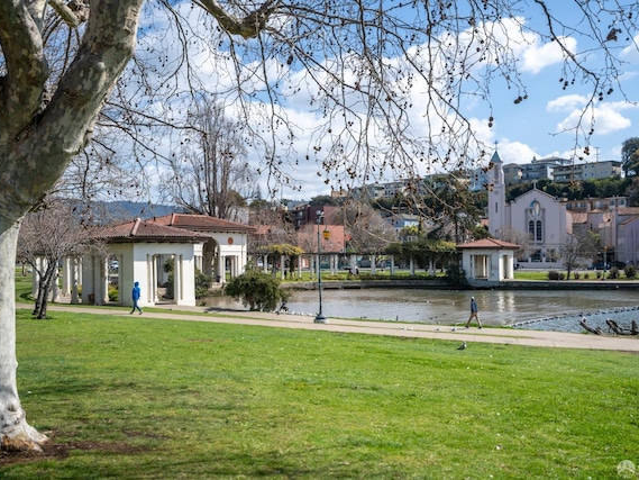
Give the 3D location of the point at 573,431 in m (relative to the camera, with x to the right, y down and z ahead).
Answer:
(2.92, 2.20, 7.11)

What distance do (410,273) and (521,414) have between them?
59633mm

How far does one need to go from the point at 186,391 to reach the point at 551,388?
5665 millimetres

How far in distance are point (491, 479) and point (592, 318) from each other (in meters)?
28.0

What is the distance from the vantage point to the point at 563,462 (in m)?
5.90

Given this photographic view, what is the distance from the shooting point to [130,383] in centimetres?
879

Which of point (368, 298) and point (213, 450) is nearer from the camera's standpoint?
point (213, 450)

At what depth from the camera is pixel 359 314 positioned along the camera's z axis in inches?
1300

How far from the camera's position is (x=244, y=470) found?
17.0 ft

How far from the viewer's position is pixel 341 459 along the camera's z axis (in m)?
5.60

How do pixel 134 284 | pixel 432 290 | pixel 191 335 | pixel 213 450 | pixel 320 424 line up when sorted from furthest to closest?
1. pixel 432 290
2. pixel 134 284
3. pixel 191 335
4. pixel 320 424
5. pixel 213 450

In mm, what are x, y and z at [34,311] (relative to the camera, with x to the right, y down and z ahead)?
(-9865, 2487, 21760)

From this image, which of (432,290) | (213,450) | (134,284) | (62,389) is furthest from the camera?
(432,290)

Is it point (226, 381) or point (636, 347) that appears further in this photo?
point (636, 347)

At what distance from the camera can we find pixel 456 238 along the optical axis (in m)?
67.2

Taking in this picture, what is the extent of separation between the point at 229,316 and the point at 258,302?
16.0 ft

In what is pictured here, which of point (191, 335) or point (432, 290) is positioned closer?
point (191, 335)

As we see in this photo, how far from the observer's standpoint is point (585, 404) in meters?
8.66

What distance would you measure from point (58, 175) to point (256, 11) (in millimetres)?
2636

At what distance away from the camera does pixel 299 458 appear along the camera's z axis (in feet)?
18.3

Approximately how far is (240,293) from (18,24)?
83.5 ft

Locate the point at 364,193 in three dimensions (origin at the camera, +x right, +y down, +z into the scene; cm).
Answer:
(49, -50, 679)

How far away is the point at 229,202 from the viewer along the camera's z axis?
52183mm
